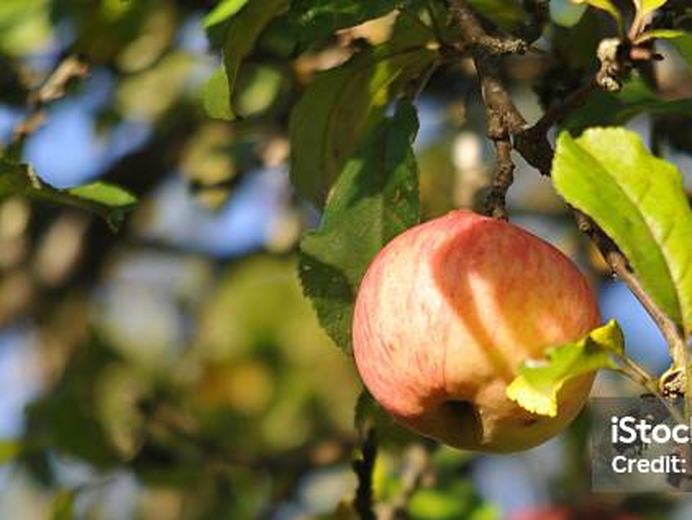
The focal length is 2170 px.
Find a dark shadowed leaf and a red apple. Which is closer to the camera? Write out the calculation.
Dark shadowed leaf: at (359, 222), depth ≈ 68.9 cm
Red apple: at (468, 328), depth ≈ 62.1 cm
Comparison: 62.1 < 68.9
Closer to the camera: red apple
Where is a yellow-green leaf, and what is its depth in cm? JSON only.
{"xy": [643, 218], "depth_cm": 59.3}
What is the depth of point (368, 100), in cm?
73.5
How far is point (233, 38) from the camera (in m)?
0.682
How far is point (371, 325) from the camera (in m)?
0.636
